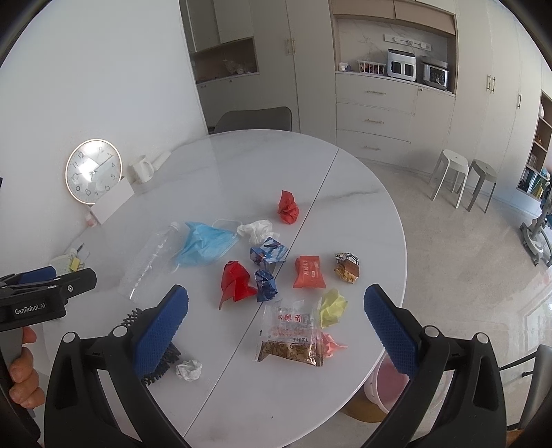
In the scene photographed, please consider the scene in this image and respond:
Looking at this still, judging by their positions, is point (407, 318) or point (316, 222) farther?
point (316, 222)

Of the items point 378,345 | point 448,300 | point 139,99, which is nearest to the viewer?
point 378,345

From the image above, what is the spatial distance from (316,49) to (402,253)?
77.32 inches

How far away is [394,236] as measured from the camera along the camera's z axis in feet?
1.377

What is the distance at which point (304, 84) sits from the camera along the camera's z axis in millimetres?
1728

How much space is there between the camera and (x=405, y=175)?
182.5 cm

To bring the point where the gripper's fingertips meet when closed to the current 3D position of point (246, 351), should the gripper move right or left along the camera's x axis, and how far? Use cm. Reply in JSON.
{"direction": "left", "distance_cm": 4.6}

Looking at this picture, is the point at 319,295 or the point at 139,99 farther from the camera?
the point at 139,99

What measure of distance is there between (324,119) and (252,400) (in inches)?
87.30

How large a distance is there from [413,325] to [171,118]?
117.0cm

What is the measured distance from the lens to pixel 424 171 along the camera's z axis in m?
1.776

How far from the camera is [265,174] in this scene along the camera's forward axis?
2.129 ft

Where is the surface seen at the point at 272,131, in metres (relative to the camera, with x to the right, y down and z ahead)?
(-0.012, -0.442, 0.919)

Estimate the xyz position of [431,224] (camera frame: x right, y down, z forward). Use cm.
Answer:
(123.3, -2.2, 135.5)

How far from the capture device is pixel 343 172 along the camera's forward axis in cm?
61.7

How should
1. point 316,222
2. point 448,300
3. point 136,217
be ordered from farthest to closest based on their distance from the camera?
point 448,300 → point 136,217 → point 316,222

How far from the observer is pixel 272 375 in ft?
0.867

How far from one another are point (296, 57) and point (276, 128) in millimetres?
1295

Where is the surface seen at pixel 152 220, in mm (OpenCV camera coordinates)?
(-367, -21, 564)

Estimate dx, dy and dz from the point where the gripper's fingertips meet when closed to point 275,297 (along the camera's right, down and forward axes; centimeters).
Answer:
(-0.1, 8.8, 23.1)

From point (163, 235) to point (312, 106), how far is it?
1990 millimetres

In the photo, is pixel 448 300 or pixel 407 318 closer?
pixel 407 318

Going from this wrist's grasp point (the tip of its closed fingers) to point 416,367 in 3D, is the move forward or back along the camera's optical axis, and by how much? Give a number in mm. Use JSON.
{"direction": "back", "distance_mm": 76}

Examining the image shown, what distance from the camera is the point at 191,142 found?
0.989 meters

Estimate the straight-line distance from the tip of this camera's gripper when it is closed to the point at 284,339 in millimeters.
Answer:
175

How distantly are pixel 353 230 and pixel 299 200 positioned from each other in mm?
162

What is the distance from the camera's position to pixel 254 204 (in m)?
0.552
